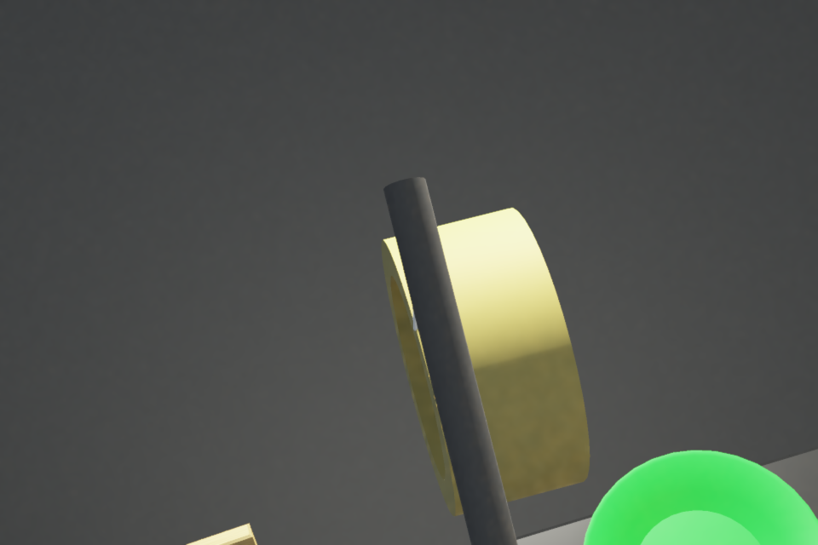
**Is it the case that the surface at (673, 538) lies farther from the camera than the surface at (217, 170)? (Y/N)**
N

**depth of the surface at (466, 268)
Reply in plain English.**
Its depth is about 0.46 metres.

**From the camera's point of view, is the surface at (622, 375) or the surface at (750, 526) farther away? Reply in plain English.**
The surface at (622, 375) is further.

